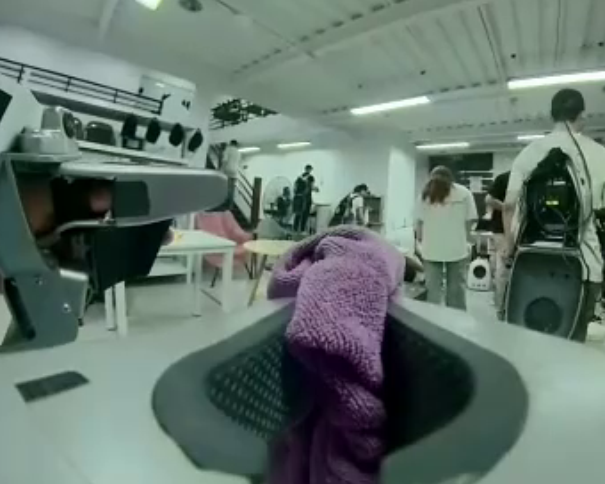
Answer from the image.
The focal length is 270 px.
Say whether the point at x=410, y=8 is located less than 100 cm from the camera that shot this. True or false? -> false
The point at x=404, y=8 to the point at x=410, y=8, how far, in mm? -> About 56 mm, straight-line.
